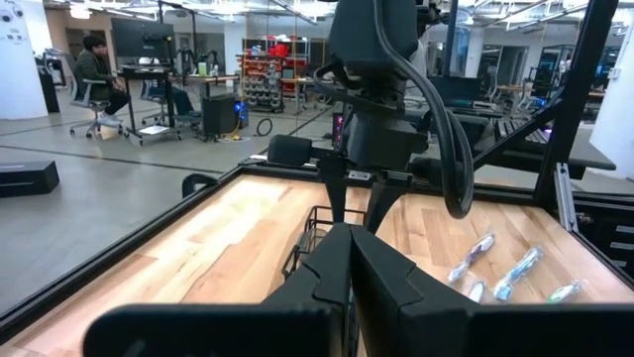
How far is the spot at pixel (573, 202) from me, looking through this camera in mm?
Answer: Around 637 millimetres.
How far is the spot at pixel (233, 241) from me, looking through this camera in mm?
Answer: Around 520 millimetres.
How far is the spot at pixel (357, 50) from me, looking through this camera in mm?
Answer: Around 229 millimetres.
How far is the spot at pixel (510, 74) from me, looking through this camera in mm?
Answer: Around 3989 millimetres.
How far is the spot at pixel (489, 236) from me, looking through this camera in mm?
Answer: Around 566 millimetres.
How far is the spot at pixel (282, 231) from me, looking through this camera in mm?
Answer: Around 558 millimetres.
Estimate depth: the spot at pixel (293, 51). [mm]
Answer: Around 4352 millimetres.
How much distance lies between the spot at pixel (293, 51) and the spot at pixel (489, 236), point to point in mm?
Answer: Around 4273 millimetres.
